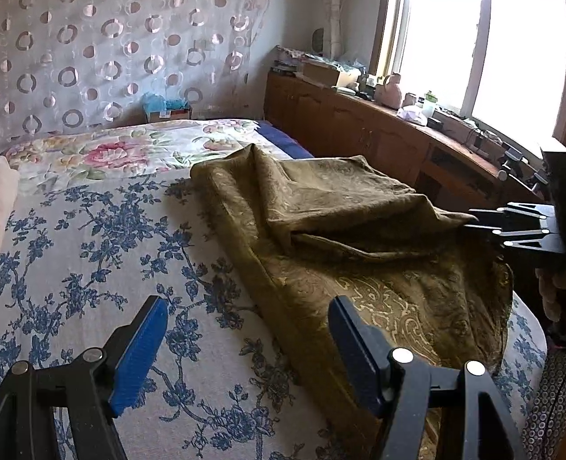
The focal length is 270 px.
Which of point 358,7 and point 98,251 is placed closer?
point 98,251

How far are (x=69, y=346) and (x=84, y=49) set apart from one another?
1928 millimetres

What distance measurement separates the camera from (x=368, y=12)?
149.6 cm

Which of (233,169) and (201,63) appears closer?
(233,169)

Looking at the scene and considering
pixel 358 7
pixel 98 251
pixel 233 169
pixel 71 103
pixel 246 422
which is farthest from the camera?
pixel 358 7

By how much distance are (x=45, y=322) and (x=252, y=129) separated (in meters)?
1.340

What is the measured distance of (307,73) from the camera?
5.642 feet

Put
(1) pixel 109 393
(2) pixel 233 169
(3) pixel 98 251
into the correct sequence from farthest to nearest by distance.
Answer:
(2) pixel 233 169, (3) pixel 98 251, (1) pixel 109 393

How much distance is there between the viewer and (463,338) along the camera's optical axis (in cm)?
17.1

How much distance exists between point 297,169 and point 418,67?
71.15 inches

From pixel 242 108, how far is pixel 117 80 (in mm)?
1009

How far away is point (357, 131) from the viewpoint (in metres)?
1.529

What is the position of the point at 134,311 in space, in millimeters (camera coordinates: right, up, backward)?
(-101, -57, -165)

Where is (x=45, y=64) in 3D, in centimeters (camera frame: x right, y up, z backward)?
(-145.2, 108.4, -100.6)

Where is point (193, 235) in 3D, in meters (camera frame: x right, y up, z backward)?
(-0.081, -0.005, -0.243)

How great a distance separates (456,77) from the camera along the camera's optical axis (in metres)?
1.308

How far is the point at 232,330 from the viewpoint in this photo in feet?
0.576

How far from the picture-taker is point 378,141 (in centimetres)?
143.3

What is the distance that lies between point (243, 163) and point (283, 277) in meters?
0.166

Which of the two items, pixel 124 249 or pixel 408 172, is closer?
pixel 124 249

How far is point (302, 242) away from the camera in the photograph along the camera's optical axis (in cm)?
22.0

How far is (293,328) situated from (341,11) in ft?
7.739

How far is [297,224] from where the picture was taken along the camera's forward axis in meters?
0.223
